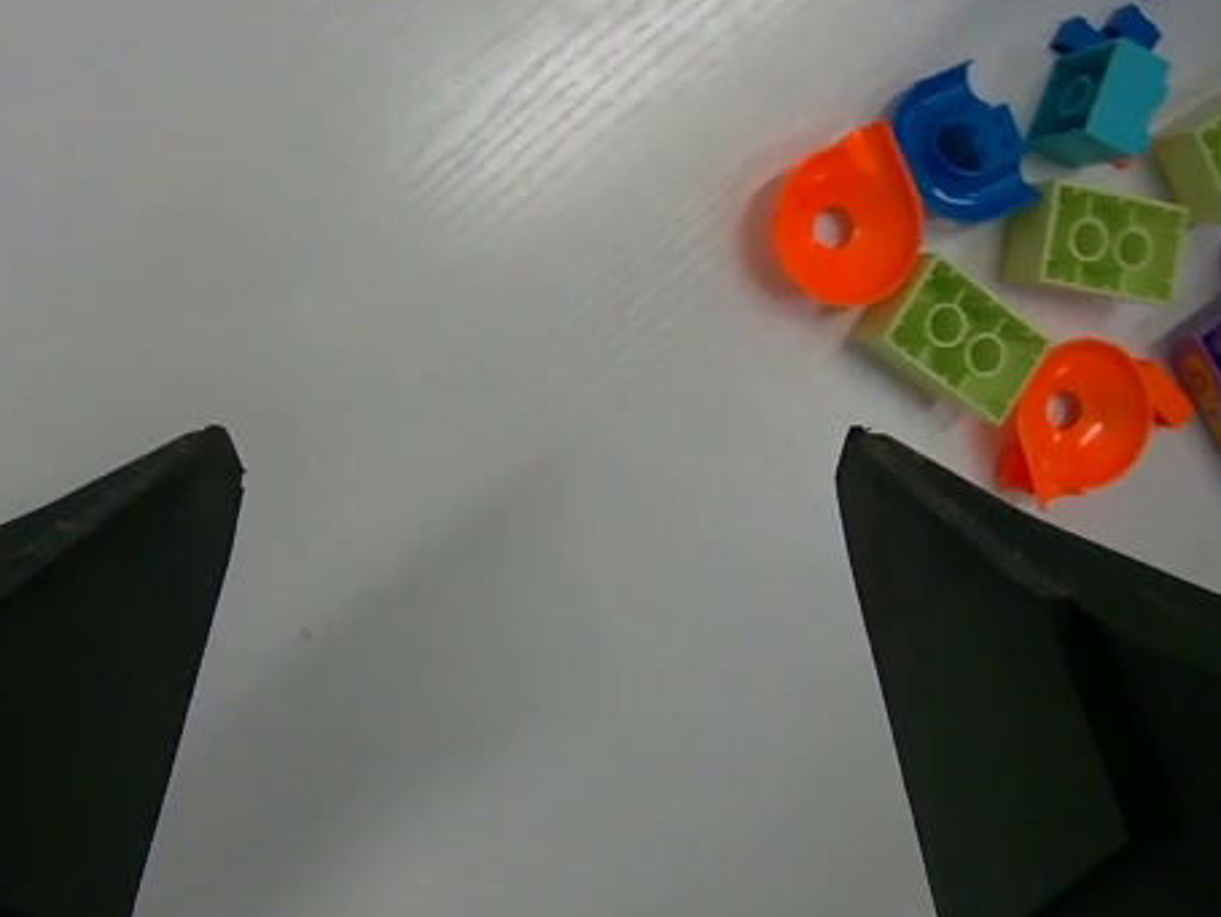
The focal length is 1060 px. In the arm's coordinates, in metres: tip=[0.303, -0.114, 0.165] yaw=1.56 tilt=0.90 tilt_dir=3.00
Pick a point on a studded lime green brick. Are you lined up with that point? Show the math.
Studded lime green brick: at (942, 332)
Spot straight below the gripper: (469, 399)
Gap right in the picture ~ 0.143 m
Gap up in the picture ~ 0.019 m
Picture right, in the arm's axes = (cos(yaw), sin(yaw)) = (cos(1.56), sin(1.56)) = (0.011, 1.000)
Picture up, in the arm's axes = (-sin(yaw), cos(yaw)) = (-1.000, 0.011)
Move = gap right * picture right + gap up * picture up = 0.143 * (0.011, 1.000) + 0.019 * (-1.000, 0.011) = (-0.017, 0.143) m
Goal = tip + move = (0.303, -0.114) + (-0.017, 0.143) = (0.286, 0.029) m
Distance to move = sqrt((-0.017)**2 + 0.143**2) = 0.144 m
Lined up (within 0.02 m)? 0.144 >= 0.02, so no
